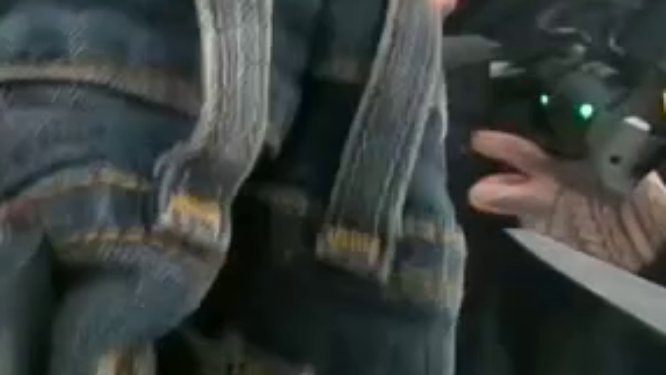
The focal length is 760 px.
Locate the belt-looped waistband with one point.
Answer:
(224, 110)

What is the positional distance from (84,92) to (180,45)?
16 mm

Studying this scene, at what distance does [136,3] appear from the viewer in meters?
0.11

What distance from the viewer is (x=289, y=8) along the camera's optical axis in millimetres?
117

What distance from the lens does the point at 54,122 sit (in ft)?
0.34

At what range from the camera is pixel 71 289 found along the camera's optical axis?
9.8 centimetres

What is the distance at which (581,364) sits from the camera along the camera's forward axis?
3.64 inches

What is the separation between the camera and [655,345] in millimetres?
80

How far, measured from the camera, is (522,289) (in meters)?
0.10

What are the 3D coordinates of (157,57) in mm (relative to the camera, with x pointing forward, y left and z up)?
(110, 27, 20)

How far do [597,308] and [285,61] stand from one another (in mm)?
56

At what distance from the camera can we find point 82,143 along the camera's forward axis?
10.4 centimetres

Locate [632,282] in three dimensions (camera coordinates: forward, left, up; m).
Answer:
(0.092, -0.033, -0.011)
